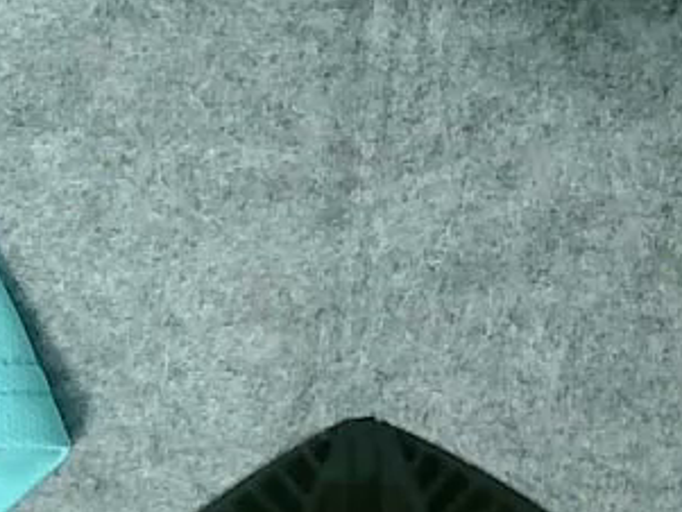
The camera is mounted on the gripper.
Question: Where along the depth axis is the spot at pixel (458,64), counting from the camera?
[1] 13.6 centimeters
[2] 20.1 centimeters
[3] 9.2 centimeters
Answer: 2

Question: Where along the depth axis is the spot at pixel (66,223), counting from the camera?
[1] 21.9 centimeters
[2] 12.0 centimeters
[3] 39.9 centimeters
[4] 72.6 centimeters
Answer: 1

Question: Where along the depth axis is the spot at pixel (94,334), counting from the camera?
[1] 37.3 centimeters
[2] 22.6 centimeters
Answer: 2

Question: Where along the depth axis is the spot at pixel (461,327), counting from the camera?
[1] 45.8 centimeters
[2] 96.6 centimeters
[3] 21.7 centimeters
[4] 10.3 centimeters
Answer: 3

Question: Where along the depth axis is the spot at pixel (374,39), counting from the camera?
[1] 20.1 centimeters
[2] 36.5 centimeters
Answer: 1

